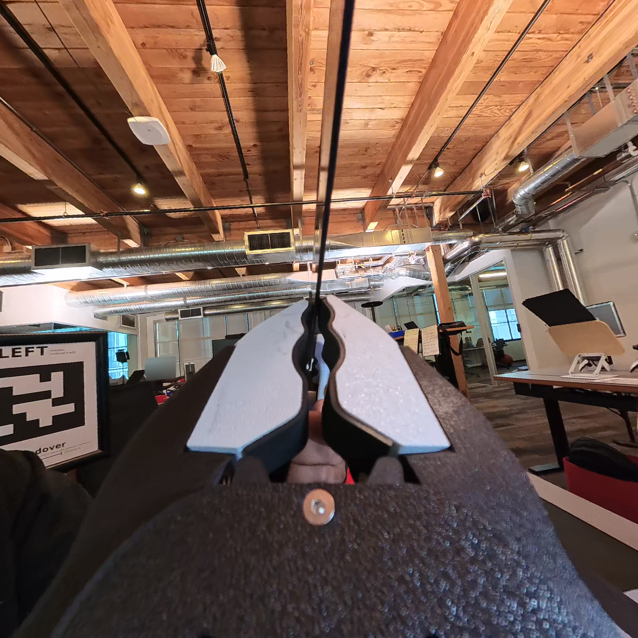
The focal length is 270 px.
Give me the direct distance from pixel (x=602, y=284) to the rod near (x=336, y=138).
A) 2.60 metres B) 27.64 metres C) 12.58 metres D) 5.72 metres
Answer: D
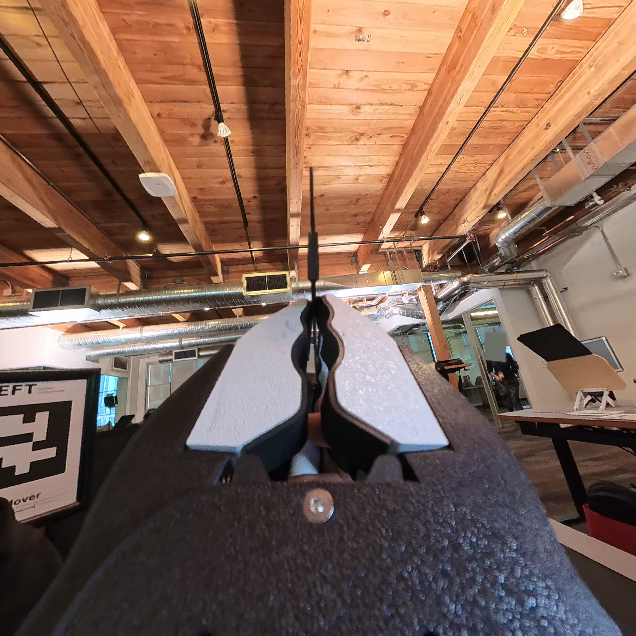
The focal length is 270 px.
Give me the direct distance from pixel (x=172, y=406) to pixel (x=294, y=29).
A) 2.28 metres B) 3.60 metres C) 5.70 metres
Answer: A
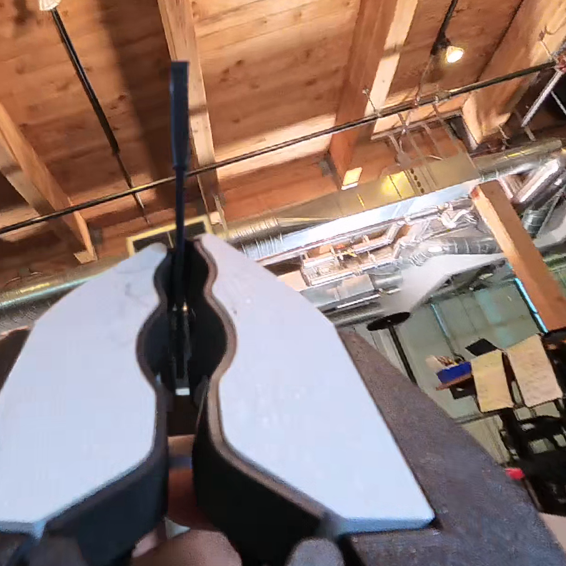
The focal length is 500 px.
Give me the direct distance from pixel (x=524, y=260) to pixel (x=450, y=168).
A) 1.03 metres B) 0.56 metres
Answer: A
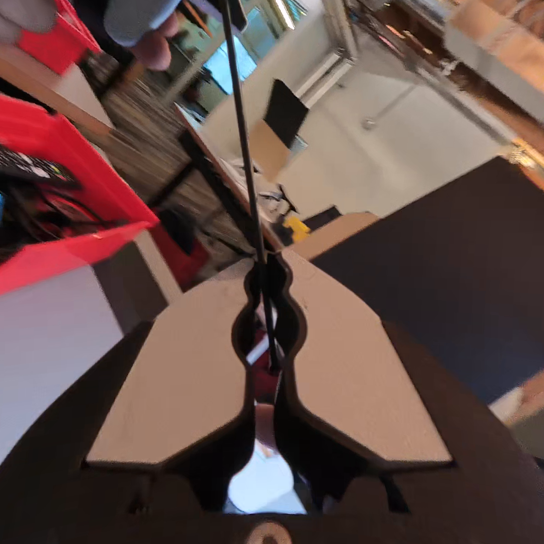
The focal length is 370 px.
Give me the direct distance from pixel (x=221, y=226) to the thin dark sheet near (x=234, y=91).
A) 1.92 metres B) 4.03 metres
Answer: B
